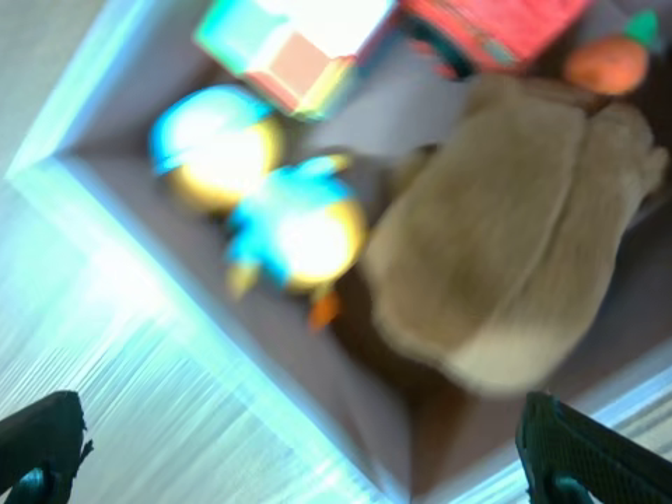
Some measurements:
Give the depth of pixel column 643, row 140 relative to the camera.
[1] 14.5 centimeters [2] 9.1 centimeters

1

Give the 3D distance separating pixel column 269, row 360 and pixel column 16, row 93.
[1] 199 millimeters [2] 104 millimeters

1

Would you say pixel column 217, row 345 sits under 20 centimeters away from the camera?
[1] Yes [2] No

1

